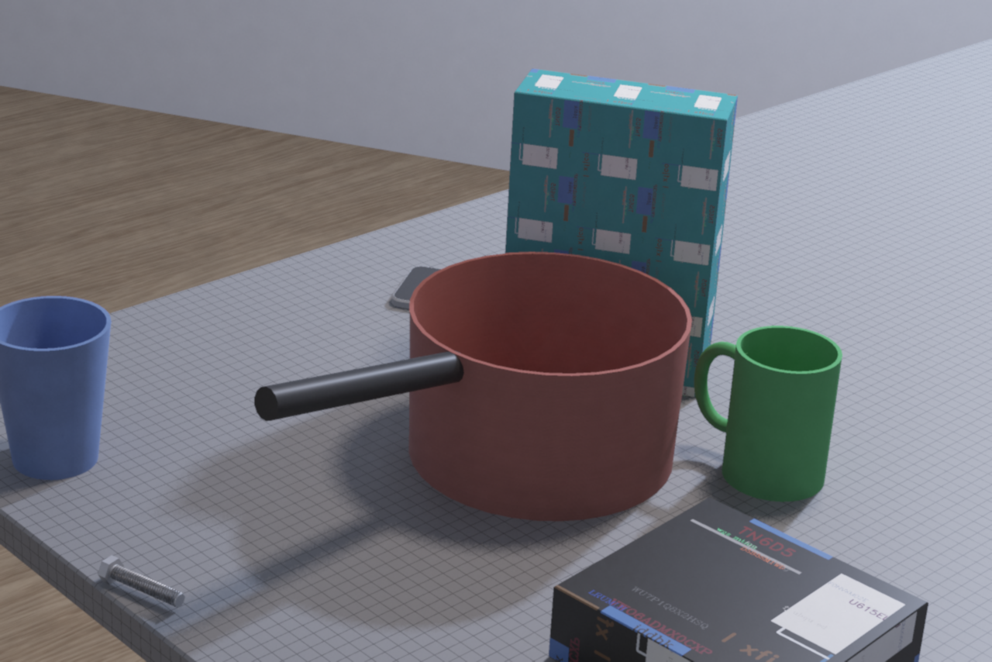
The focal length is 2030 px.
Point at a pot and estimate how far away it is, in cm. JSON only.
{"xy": [525, 415], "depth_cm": 136.1}
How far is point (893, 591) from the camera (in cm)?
124.5
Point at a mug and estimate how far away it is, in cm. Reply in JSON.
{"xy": [775, 410], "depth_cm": 140.7}
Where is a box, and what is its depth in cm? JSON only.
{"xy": [625, 181], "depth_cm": 151.0}
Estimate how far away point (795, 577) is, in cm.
125.4
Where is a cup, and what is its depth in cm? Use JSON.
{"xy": [53, 384], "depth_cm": 137.2}
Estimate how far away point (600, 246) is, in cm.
153.8
